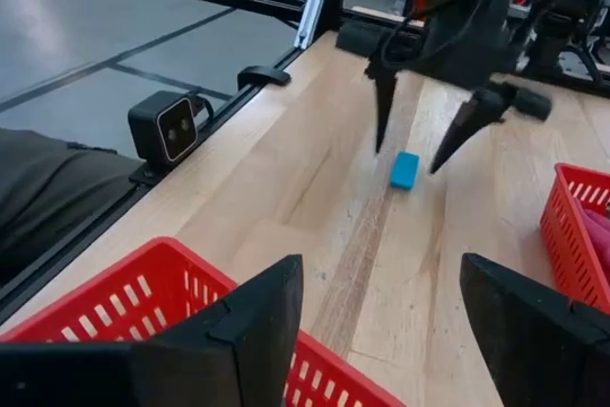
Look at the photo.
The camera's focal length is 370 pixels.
Q1. With col = 1 - int(2 * x / width), which index would the red basket @ 162,283 get, column 0 or column 1?
[A] column 0
[B] column 1
A1. B

Q2. Which vertical line of a 3x3 composition grid lies farther from the red basket @ 162,283: left or right?
[A] left
[B] right
A2. B

